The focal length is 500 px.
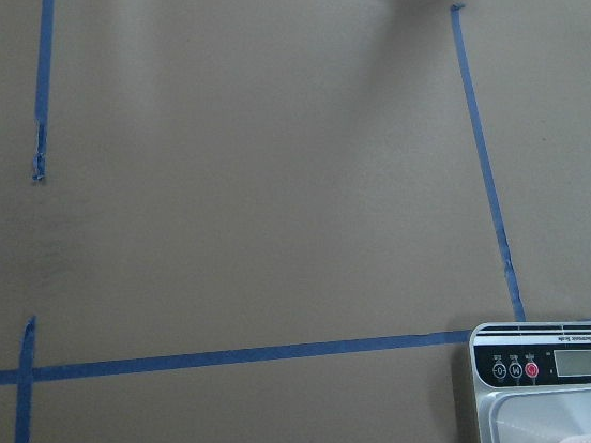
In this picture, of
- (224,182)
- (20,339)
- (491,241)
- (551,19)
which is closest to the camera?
(20,339)

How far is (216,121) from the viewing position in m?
0.440

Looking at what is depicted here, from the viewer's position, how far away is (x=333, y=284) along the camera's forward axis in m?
0.416

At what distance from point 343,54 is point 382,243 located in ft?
0.631

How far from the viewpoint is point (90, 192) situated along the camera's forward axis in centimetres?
40.2

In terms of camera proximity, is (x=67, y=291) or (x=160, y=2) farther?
(x=160, y=2)

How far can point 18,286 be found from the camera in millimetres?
371

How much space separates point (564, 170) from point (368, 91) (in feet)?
0.703

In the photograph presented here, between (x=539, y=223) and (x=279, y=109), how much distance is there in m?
0.269

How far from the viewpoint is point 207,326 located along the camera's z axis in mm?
387

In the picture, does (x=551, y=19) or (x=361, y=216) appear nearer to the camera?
(x=361, y=216)

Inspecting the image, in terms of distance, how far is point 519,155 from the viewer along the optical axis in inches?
19.31

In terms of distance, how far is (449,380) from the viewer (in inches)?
16.10

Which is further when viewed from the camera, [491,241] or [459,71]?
[459,71]

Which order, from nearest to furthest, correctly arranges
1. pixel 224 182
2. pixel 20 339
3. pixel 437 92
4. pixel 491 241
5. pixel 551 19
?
1. pixel 20 339
2. pixel 224 182
3. pixel 491 241
4. pixel 437 92
5. pixel 551 19

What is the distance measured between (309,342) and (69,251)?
7.84 inches

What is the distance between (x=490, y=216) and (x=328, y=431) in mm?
244

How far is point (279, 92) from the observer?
46.1 cm

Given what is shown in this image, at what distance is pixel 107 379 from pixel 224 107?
24.2cm

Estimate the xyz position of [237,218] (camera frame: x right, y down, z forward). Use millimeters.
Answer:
(-49, -2, 417)

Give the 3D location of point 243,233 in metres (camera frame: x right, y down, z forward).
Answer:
(-0.043, 0.010, 0.415)

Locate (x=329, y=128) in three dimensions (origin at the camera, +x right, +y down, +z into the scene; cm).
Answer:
(3.1, -8.5, 45.9)

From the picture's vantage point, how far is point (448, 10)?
0.528 metres
